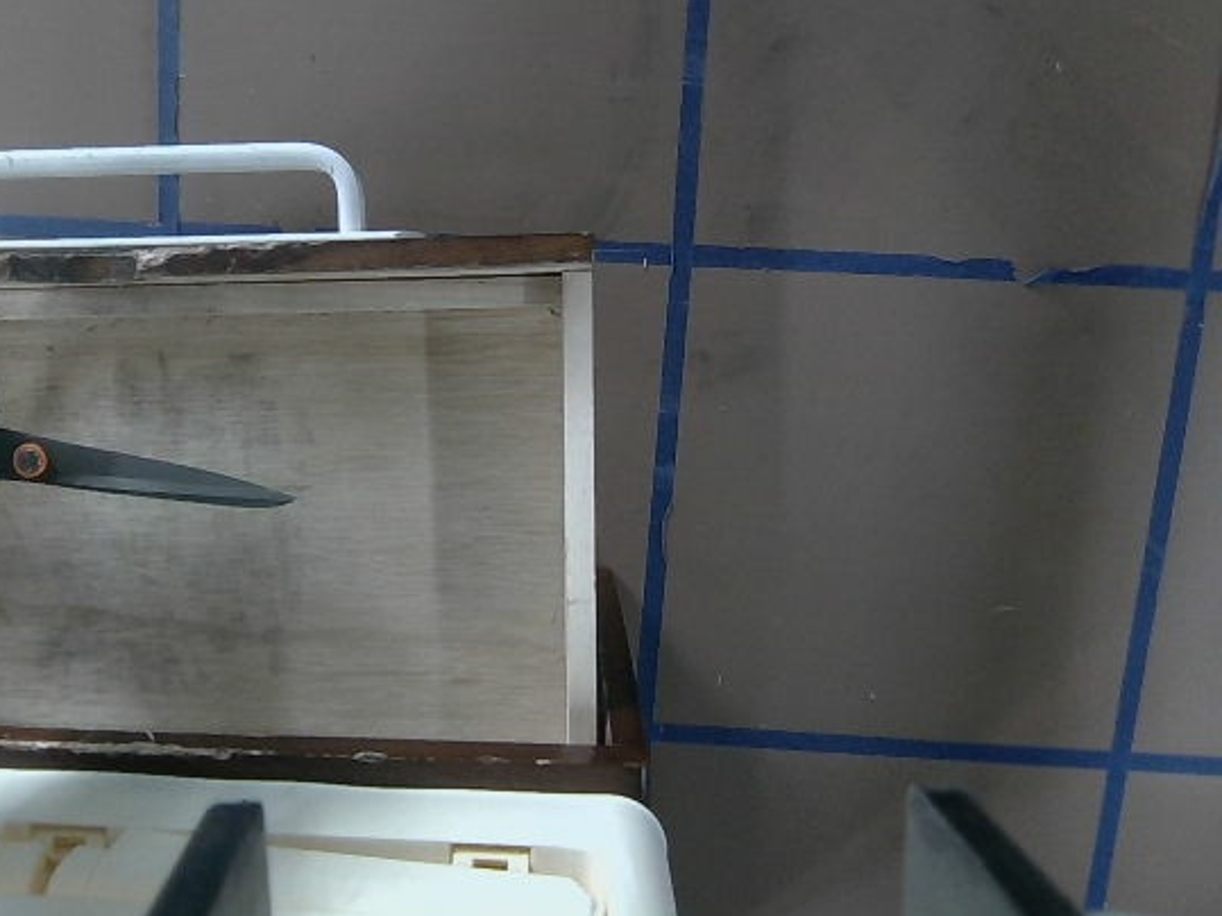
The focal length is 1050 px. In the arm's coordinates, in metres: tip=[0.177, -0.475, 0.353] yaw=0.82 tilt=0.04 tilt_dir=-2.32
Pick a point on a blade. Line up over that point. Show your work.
Blade: pixel (134, 475)
Spot straight below the gripper: (566, 539)
Gap right in the picture ~ -0.133 m
Gap up in the picture ~ 0.031 m
Picture right, in the arm's axes = (cos(yaw), sin(yaw)) = (cos(0.82), sin(0.82)) = (0.682, 0.731)
Picture up, in the arm's axes = (-sin(yaw), cos(yaw)) = (-0.731, 0.682)
Move = gap right * picture right + gap up * picture up = -0.133 * (0.682, 0.731) + 0.031 * (-0.731, 0.682) = (-0.113, -0.076) m
Target = tip + move = (0.177, -0.475) + (-0.113, -0.076) = (0.064, -0.551) m
Length of the move = sqrt((-0.113)**2 + (-0.076)**2) = 0.136 m
Lined up to begin with (within 0.02 m)? 0.136 >= 0.02, so no
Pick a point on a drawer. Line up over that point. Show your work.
Drawer: pixel (406, 522)
Spot straight below the gripper: (566, 539)
Gap right in the picture ~ -0.059 m
Gap up in the picture ~ 0.002 m
Picture right, in the arm's axes = (cos(yaw), sin(yaw)) = (cos(0.82), sin(0.82)) = (0.682, 0.731)
Picture up, in the arm's axes = (-sin(yaw), cos(yaw)) = (-0.731, 0.682)
Move = gap right * picture right + gap up * picture up = -0.059 * (0.682, 0.731) + 0.002 * (-0.731, 0.682) = (-0.042, -0.042) m
Target = tip + move = (0.177, -0.475) + (-0.042, -0.042) = (0.135, -0.517) m
Length of the move = sqrt((-0.042)**2 + (-0.042)**2) = 0.059 m
Lined up to begin with (within 0.02 m)? 0.059 >= 0.02, so no
